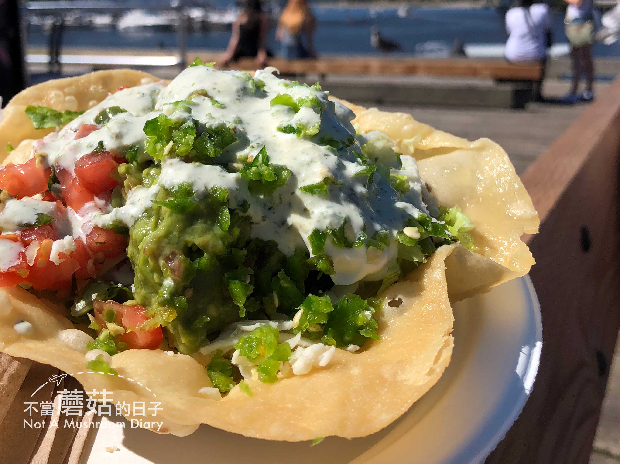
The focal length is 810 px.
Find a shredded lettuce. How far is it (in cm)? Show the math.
Position in the image: (49, 116)
Opposite edges: (25, 114), (80, 115)
Span in pixels = sqrt((80 - 25)**2 + (115 - 114)**2) = 55 px
Physical span ~ 2.2 cm
Depth = focal length * physical span / span in pixels = 810 * 2.2 / 55 = 32.4 cm
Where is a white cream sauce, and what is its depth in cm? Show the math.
Position in the image: (254, 137)
Opposite edges: (46, 137), (426, 210)
Span in pixels = sqrt((426 - 46)**2 + (210 - 137)**2) = 387 px
Physical span ~ 12.8 cm
Depth = focal length * physical span / span in pixels = 810 * 12.8 / 387 = 26.8 cm
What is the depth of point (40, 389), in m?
0.233
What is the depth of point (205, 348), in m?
0.240
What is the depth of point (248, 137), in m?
0.267
